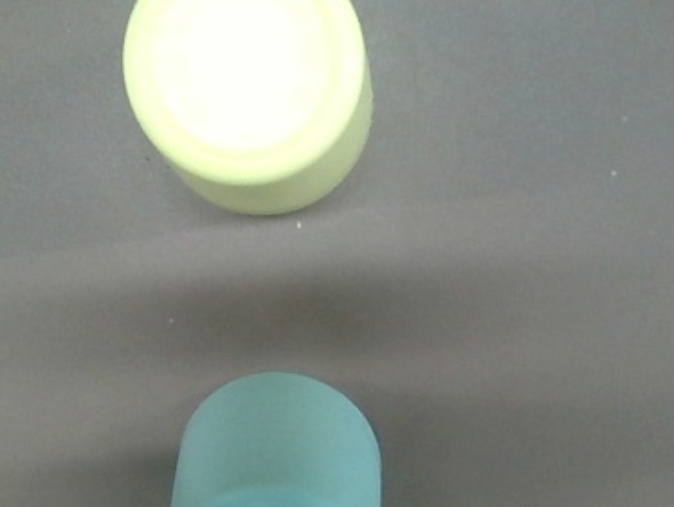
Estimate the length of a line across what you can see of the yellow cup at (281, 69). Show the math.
Real size ≈ 5.6 cm
Edges: (129, 95), (365, 55)
Apparent size = √((365 − 129)² + (95 − 55)²) = 239 px
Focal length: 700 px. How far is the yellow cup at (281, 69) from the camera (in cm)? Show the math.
Distance = focal length × real size ÷ apparent size = 700 × 5.6 ÷ 239 = 16.4 cm
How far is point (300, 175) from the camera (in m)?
0.17
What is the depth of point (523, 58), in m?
0.24
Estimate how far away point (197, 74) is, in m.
0.16
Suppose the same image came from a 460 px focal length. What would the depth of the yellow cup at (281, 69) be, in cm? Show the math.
Distance = focal length × real size ÷ apparent size = 460 × 5.6 ÷ 239 = 10.8 cm
